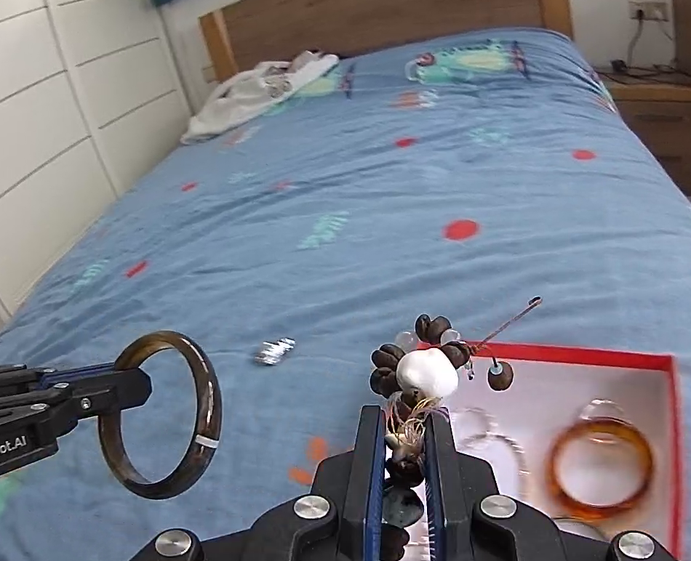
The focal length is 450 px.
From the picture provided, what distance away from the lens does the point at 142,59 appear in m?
1.783

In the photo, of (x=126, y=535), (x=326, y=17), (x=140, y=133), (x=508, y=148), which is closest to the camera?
(x=126, y=535)

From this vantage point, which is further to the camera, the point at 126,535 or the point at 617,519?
the point at 126,535

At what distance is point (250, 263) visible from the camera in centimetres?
61.7

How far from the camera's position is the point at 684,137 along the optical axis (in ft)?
3.846

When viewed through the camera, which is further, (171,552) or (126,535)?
(126,535)

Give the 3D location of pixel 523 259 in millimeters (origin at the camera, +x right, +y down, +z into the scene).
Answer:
(188, -24, 451)

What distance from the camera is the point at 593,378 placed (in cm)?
29.5

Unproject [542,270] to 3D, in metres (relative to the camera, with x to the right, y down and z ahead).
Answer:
(0.200, -0.012, 0.427)

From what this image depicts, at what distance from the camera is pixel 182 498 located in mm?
333

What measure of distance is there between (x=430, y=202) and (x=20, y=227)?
1.376 meters

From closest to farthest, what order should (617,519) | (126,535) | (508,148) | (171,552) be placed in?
(171,552) → (617,519) → (126,535) → (508,148)

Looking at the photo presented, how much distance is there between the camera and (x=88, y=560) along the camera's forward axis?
301mm

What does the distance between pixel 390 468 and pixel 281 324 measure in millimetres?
383

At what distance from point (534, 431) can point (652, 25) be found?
6.065 ft

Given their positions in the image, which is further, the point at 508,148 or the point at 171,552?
the point at 508,148

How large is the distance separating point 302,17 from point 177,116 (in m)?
0.805

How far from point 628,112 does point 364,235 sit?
1207 millimetres

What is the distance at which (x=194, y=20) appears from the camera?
1.834m

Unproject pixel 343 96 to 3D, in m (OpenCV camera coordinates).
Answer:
(-0.018, -0.587, 1.351)

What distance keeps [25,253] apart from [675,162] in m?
2.275

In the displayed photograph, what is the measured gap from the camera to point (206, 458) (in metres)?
0.156

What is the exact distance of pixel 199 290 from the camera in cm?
59.7
